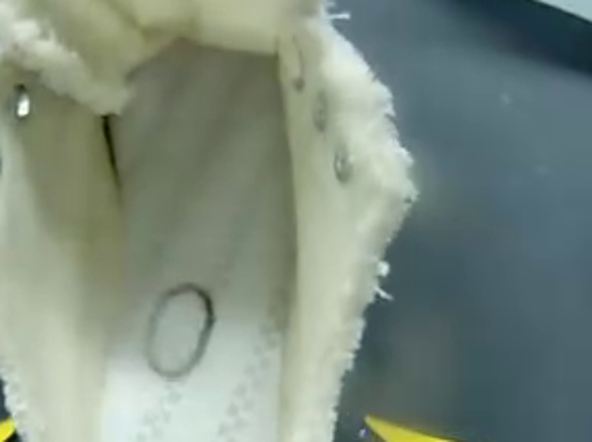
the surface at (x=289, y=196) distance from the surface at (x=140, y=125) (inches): 3
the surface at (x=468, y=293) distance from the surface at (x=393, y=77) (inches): 5
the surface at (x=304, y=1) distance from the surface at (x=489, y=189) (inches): 6
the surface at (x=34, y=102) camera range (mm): 92
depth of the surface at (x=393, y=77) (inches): 9
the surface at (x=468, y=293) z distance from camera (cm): 18
